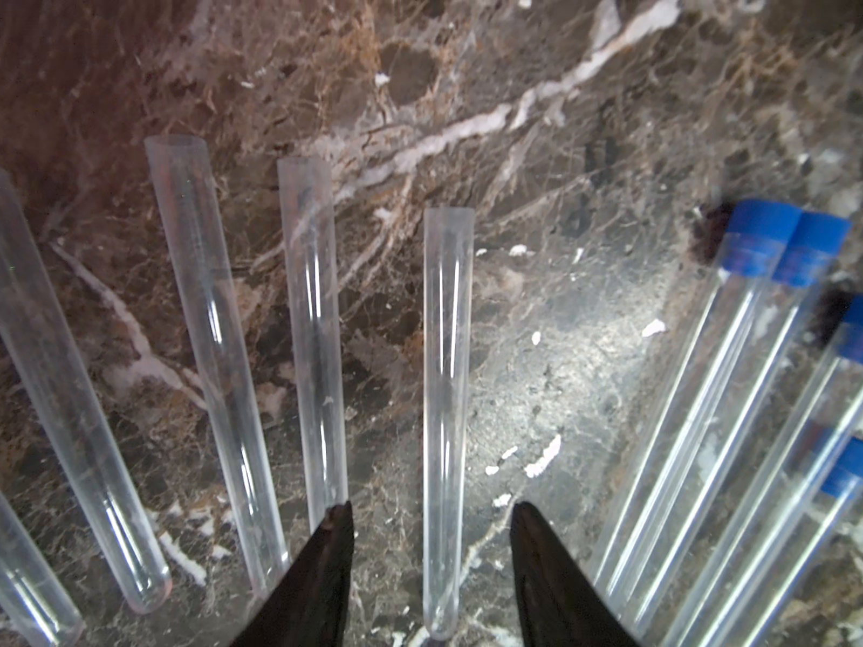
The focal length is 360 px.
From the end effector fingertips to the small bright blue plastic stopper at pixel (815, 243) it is 13.3 cm.
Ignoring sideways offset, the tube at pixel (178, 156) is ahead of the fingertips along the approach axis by 5.8 cm.
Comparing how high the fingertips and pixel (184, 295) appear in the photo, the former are lower.
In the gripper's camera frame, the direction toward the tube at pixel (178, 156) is up.
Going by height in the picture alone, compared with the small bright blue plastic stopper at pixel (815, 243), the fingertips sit lower.
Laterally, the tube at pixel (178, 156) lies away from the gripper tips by 7.7 cm left.
